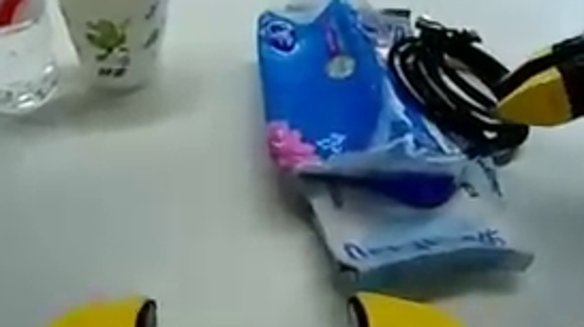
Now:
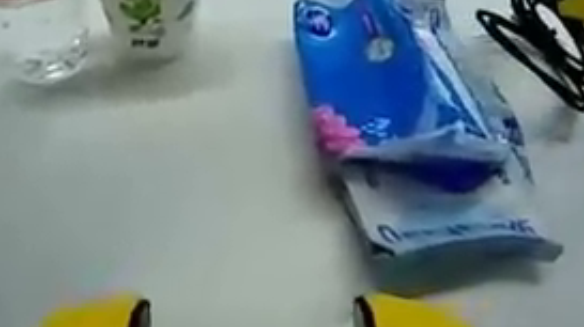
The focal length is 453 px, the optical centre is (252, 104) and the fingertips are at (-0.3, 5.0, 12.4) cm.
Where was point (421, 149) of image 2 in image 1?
[375, 164]
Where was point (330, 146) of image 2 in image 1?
[283, 162]
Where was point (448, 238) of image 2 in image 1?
[414, 253]
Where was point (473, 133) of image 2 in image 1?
[426, 146]
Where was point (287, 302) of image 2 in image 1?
[265, 318]
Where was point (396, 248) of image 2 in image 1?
[362, 266]
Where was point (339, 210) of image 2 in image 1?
[306, 229]
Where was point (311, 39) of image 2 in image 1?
[273, 54]
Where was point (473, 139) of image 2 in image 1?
[426, 153]
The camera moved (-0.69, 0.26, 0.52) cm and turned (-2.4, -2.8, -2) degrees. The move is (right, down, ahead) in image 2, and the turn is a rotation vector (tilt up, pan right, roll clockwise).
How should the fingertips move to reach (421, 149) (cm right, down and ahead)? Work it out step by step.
In image 1: (375, 164)
Lens distortion: too large to triangulate
Depth by eye ~ 19.5 cm
Right of the camera ~ 7.7 cm
Down from the camera ~ 2.1 cm
Offset = (right, down, depth) - fingertips = (7.7, 2.1, 19.5) - (-0.3, 5.0, 12.4) = (8.0, -2.9, 7.1) cm
Between the fingers? no
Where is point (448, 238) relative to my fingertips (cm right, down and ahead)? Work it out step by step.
In image 1: (414, 253)
Lens distortion: too large to triangulate
Depth by eye ~ 17.2 cm
Right of the camera ~ 8.2 cm
Down from the camera ~ 5.6 cm
Offset = (right, down, depth) - fingertips = (8.2, 5.6, 17.2) - (-0.3, 5.0, 12.4) = (8.5, 0.6, 4.8) cm
Between the fingers? no
